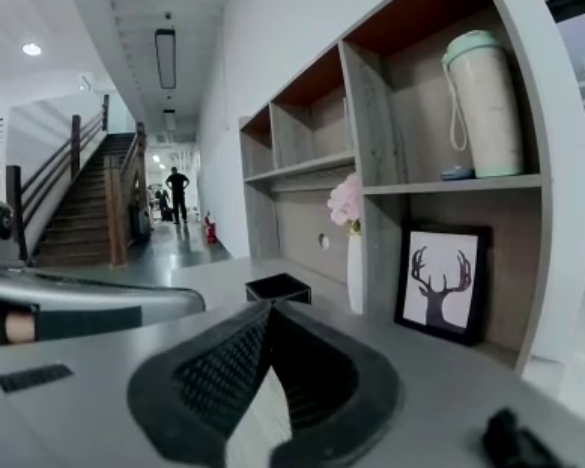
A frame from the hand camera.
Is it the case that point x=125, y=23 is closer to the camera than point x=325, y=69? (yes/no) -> No
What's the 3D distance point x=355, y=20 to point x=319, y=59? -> roughly 0.214 m
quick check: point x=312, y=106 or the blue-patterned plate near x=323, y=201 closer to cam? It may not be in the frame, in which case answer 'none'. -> none
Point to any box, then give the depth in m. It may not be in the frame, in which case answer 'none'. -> x=278, y=289, 0.449 m
